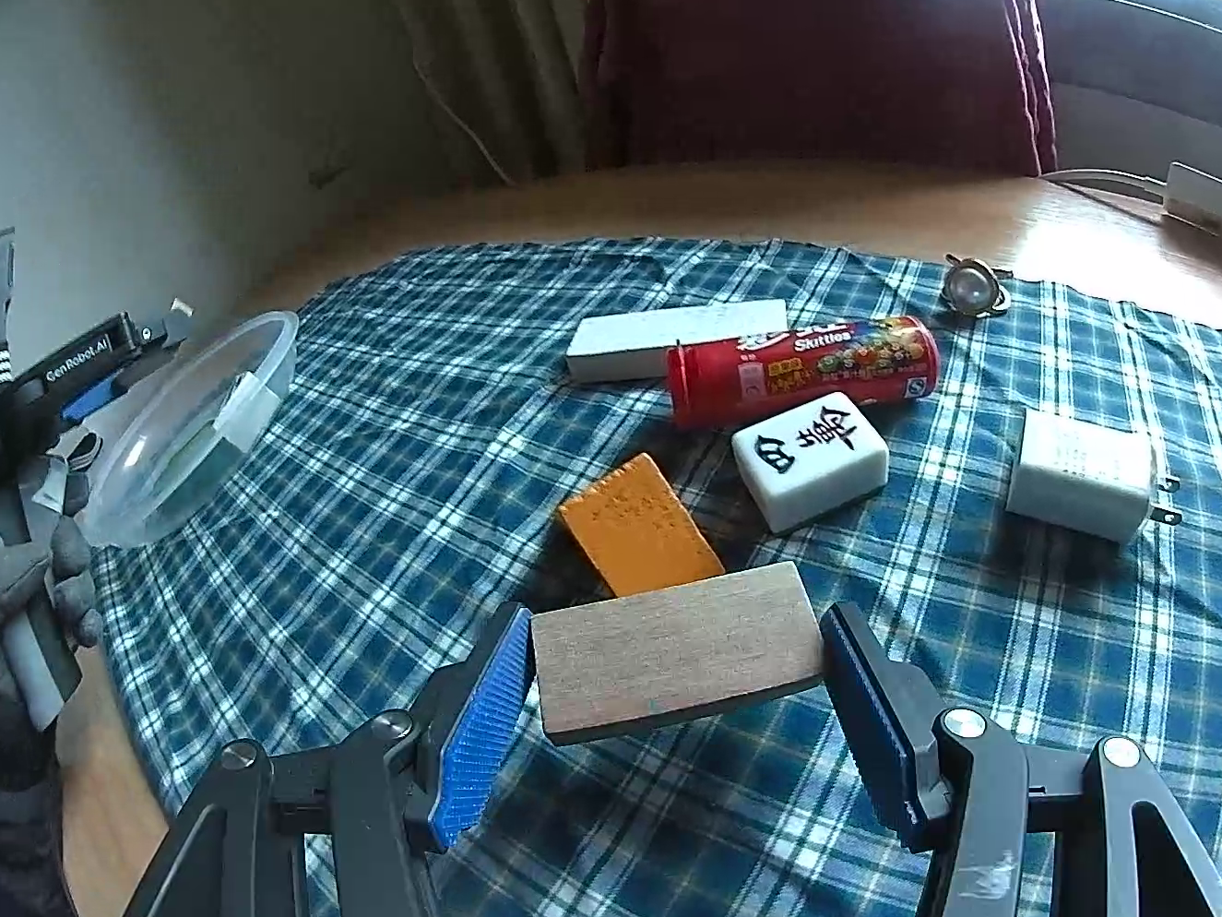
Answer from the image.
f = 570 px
Which of the white charger seen at (1091, 478) or the orange block seen at (630, 524) would come nearer the other if slid rightward in the camera's view?

the orange block

If the brown wooden block seen at (681, 653) were moved slightly leftward in the frame, would it get farther from the white charger seen at (1091, 478) in the image?

yes

Which way should the camera pan to bring the white block seen at (814, 458) to the middle of the frame: left or right?

right

